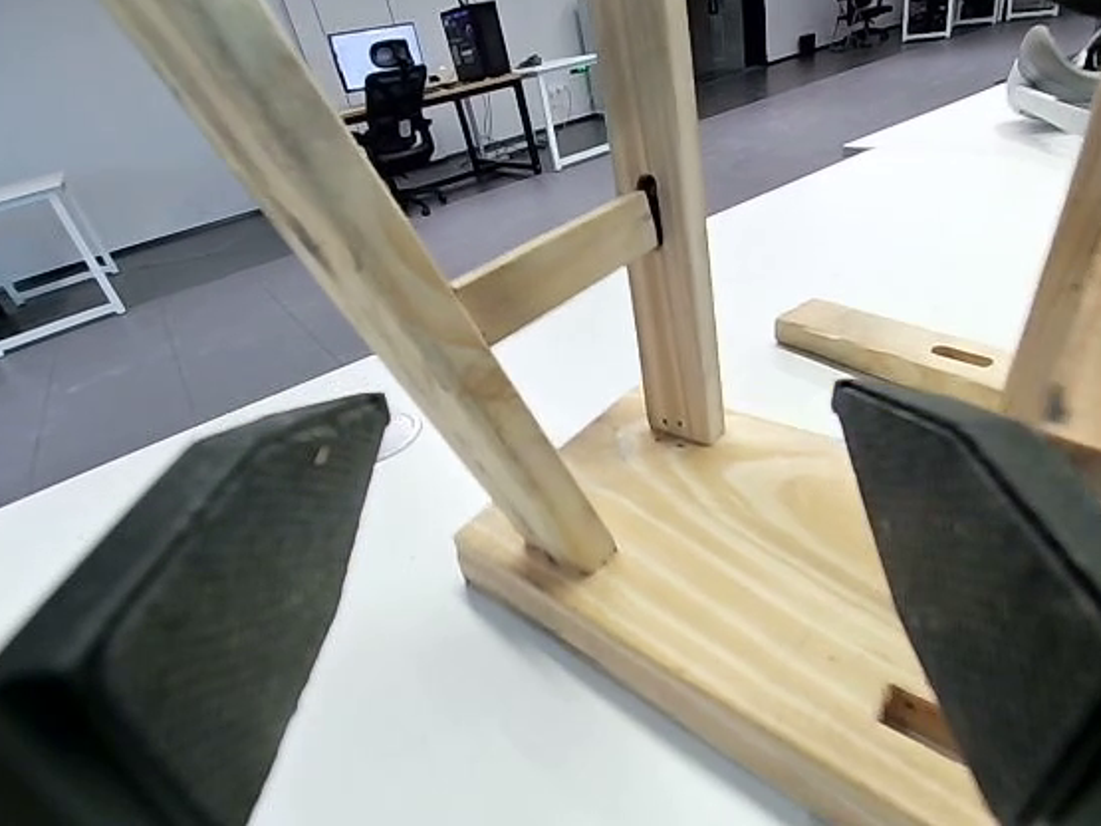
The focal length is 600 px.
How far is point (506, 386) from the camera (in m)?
0.190
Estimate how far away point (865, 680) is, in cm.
18.3
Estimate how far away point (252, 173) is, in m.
0.149
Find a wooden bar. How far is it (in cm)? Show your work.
Pixel: (373, 251)
Edges: (322, 284), (405, 220)
Size in the image = √((405 - 322)² + (284 - 220)²) = 105 px
True size ≈ 3.0 cm
Depth = focal length · true size / size in the image = 600 · 3.0 / 105 = 17.1 cm
